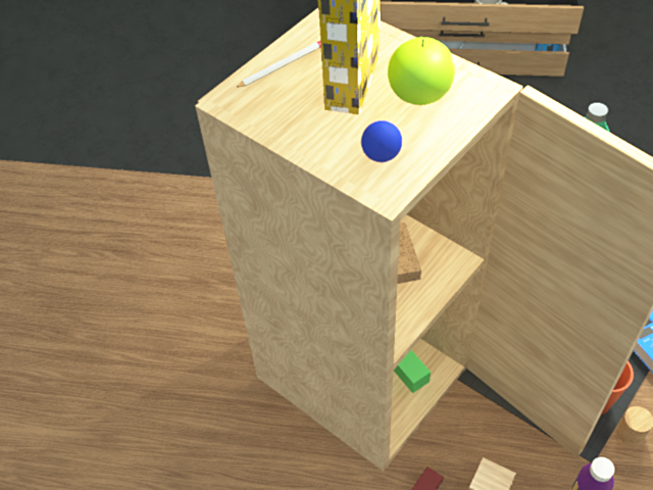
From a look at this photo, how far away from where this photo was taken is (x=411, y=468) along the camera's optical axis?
1287mm

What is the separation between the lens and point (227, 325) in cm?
146.6

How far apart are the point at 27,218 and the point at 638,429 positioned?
1205 millimetres

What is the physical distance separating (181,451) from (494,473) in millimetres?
500

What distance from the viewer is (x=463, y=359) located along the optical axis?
53.54 inches

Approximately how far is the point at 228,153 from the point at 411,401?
0.606m

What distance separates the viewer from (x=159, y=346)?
144.5 centimetres

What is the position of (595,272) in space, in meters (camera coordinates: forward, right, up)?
(0.980, 0.325, -0.033)

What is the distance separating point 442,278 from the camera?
1118mm

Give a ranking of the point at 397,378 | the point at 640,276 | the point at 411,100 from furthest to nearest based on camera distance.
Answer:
the point at 397,378 > the point at 640,276 > the point at 411,100

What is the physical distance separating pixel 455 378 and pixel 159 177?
75.3 cm

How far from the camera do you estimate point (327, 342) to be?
109.4cm

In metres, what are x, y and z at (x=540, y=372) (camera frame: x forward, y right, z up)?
(1.213, 0.320, -0.190)

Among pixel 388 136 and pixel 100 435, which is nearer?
pixel 388 136

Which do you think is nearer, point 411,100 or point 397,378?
point 411,100

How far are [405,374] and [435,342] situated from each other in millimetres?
90

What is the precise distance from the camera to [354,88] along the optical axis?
2.799ft

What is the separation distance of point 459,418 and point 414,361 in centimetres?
11.7

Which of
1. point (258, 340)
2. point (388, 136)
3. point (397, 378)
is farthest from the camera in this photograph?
point (397, 378)

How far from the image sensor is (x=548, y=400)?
124.4 centimetres

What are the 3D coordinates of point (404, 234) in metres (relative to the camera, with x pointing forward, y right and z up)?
(1.138, 0.110, 0.015)

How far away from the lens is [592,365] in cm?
110.1
